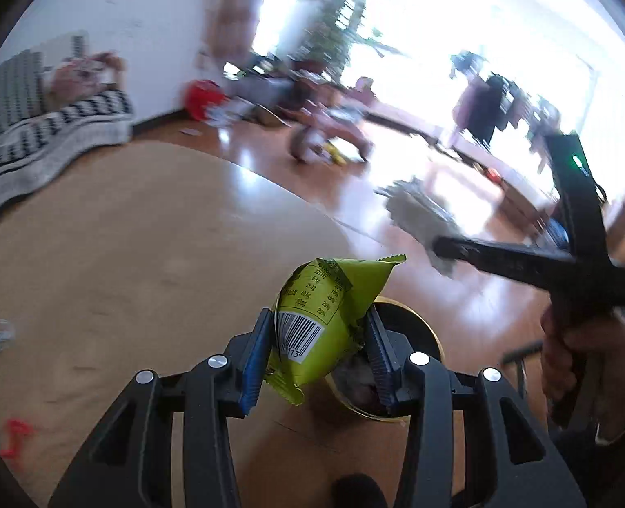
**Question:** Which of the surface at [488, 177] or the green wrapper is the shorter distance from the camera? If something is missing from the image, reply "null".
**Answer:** the green wrapper

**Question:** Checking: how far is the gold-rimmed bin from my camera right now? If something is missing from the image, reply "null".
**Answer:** about 47.1cm

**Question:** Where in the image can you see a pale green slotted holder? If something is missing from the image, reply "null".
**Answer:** null

